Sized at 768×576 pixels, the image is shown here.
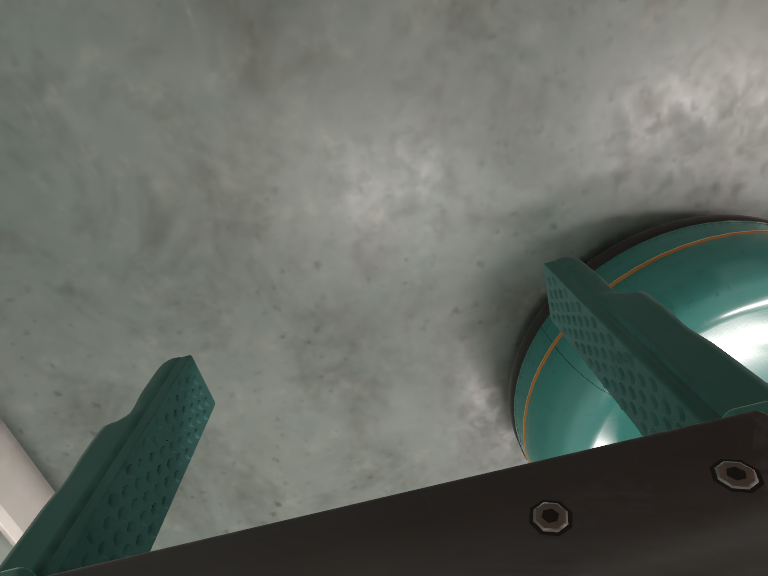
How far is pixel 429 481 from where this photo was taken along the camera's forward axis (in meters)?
0.89

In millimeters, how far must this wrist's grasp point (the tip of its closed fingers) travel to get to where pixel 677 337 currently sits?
84

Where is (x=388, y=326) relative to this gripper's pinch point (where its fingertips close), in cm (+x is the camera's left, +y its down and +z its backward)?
(-1.1, 4.5, -60.8)

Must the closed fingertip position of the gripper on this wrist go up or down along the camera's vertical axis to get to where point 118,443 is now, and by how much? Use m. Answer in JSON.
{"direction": "down", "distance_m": 0.022}

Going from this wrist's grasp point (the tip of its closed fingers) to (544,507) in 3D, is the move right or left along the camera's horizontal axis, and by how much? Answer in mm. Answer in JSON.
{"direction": "right", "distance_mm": 22}

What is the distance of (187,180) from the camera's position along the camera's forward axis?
2.151 feet

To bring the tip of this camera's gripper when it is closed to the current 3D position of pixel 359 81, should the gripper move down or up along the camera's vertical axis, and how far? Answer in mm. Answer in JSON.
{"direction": "up", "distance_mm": 278}

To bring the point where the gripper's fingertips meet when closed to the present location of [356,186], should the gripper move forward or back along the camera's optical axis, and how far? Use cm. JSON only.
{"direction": "forward", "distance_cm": 51.8}

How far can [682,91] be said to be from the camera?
2.100 feet

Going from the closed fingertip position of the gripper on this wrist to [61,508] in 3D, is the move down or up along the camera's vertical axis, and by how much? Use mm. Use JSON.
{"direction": "down", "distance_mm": 30}

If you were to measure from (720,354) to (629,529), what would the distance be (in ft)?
0.18

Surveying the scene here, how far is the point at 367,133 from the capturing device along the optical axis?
25.29 inches

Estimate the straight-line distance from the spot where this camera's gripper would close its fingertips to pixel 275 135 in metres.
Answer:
0.55

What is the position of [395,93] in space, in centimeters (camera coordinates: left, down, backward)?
(-1.5, -25.1, -62.4)

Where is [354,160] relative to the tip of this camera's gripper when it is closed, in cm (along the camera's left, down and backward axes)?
(3.6, -18.8, -50.4)

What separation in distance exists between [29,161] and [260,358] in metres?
0.41

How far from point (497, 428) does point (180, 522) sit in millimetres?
613

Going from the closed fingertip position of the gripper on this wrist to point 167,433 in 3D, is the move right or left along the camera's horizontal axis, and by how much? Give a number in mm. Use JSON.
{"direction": "left", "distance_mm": 53}

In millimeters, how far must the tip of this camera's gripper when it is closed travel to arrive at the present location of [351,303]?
591

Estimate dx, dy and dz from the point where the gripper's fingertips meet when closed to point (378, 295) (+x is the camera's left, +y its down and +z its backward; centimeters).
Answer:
(0.4, -0.4, -58.6)
